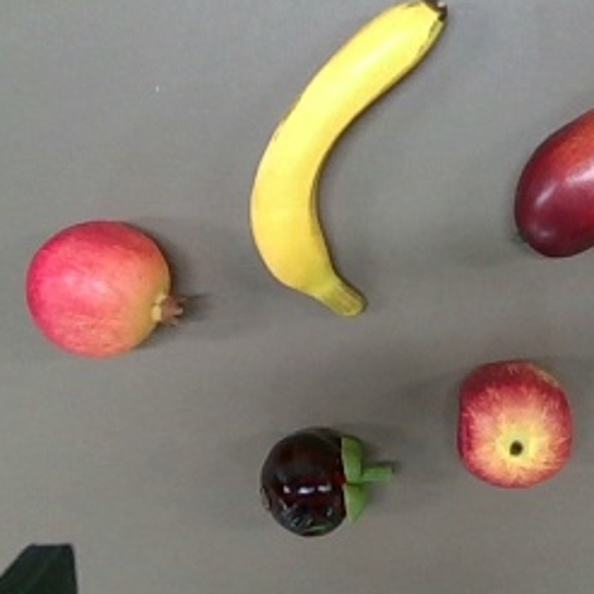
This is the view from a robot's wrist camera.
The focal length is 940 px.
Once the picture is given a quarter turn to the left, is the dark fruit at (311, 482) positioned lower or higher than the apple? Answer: lower
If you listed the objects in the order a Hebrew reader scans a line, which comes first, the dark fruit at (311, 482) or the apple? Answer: the apple
